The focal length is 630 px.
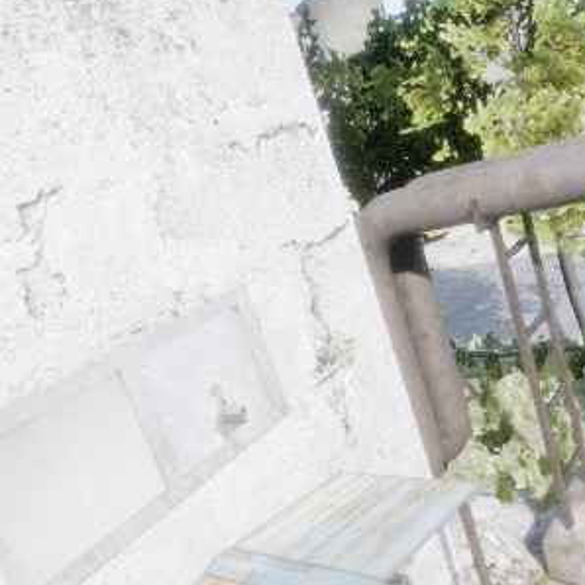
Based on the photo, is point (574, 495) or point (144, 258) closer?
point (144, 258)

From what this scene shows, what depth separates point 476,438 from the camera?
11.9 m

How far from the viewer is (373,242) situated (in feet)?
25.8

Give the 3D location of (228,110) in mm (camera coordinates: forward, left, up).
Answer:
(5877, 552, 1659)

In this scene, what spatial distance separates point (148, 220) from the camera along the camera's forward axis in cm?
513

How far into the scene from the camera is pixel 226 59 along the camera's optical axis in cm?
593

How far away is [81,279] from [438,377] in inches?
235

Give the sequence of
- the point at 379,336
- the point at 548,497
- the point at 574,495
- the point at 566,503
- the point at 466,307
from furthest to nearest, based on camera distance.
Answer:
1. the point at 466,307
2. the point at 548,497
3. the point at 574,495
4. the point at 566,503
5. the point at 379,336

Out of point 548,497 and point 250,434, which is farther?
point 548,497

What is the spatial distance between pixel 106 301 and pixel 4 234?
0.82 metres

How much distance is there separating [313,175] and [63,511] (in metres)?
11.5

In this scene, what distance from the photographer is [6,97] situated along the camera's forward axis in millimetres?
4437

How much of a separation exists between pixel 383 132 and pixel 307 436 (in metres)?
9.26

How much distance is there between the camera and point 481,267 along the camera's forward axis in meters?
23.9

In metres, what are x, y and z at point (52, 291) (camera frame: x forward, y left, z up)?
(4.51, 1.61, 0.00)

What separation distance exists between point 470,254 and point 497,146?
18.3 meters

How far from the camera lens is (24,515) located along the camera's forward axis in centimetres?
1110

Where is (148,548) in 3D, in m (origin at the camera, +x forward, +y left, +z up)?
(4.81, 1.05, -1.91)

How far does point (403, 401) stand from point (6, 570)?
4563 millimetres

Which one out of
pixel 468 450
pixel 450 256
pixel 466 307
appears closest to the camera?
pixel 468 450

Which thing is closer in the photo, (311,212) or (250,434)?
(250,434)

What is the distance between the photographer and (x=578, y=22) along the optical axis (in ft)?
33.6

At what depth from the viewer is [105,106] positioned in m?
4.96
